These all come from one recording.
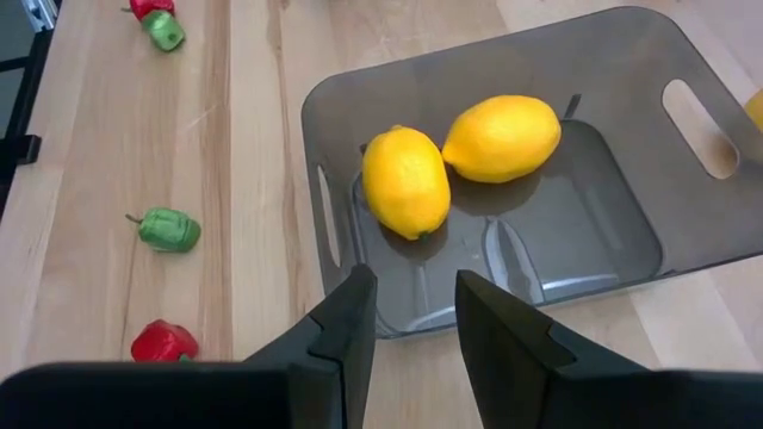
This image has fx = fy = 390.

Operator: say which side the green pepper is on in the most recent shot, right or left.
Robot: left
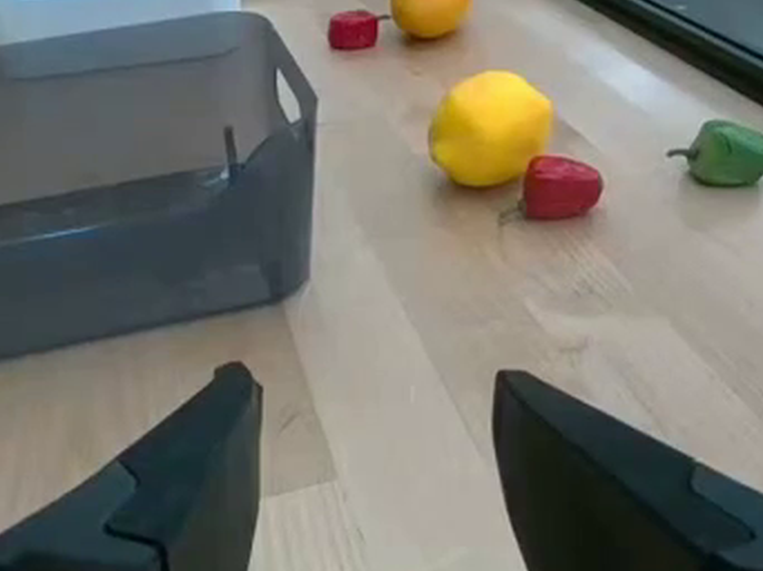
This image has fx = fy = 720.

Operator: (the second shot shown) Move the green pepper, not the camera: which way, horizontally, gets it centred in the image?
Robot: left
